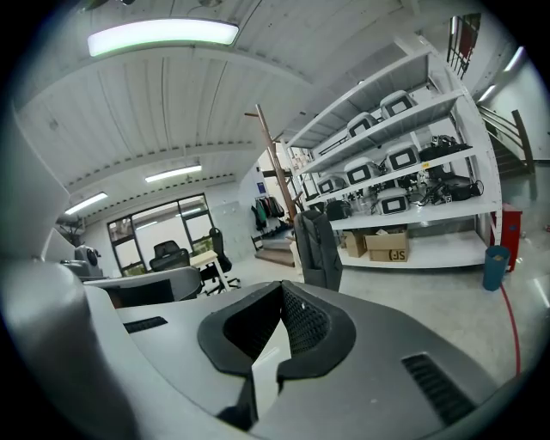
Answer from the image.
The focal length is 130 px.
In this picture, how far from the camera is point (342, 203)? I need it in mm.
1550 mm

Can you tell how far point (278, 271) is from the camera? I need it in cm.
223.8 cm

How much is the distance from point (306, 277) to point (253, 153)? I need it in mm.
3404 mm

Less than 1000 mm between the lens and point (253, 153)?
Nope

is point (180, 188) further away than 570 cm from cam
Nope

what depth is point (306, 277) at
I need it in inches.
22.3 in

